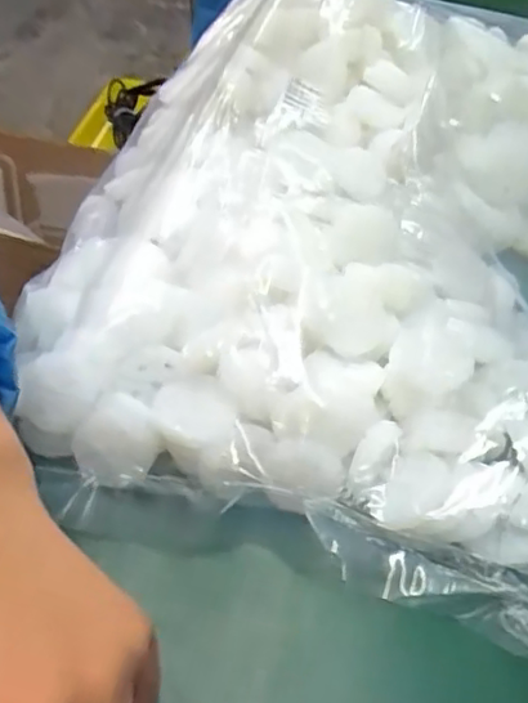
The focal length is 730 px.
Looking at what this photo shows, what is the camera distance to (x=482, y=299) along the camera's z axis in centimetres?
39.0

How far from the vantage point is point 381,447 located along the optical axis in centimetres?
32.2

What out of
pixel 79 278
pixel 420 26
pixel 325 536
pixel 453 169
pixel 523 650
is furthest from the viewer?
pixel 420 26

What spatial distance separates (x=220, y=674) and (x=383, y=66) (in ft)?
1.269

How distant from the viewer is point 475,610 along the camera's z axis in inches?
11.51

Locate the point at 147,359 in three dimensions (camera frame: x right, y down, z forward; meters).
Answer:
(-0.054, 0.005, 0.352)

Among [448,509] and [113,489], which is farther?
[113,489]

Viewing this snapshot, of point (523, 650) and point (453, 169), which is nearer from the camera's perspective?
point (523, 650)

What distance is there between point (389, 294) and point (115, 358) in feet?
0.461

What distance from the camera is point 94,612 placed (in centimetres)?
20.9

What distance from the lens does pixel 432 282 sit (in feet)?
1.309

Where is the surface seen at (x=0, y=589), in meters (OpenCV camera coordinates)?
(-0.071, 0.065, 0.203)

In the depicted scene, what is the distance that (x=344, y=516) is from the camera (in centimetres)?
31.3

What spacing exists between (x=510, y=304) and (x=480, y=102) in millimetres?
144

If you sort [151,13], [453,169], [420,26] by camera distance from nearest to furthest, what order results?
[453,169] < [420,26] < [151,13]

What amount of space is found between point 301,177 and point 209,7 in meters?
0.842

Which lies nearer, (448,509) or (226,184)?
(448,509)

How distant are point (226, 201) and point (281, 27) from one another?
0.580 feet

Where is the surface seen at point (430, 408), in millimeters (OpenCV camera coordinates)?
(76, 26, 327)

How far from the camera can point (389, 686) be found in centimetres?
28.3

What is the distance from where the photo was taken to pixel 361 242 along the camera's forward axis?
38.6 centimetres

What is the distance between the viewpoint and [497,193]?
45.3cm

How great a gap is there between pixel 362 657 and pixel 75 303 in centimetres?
21.6
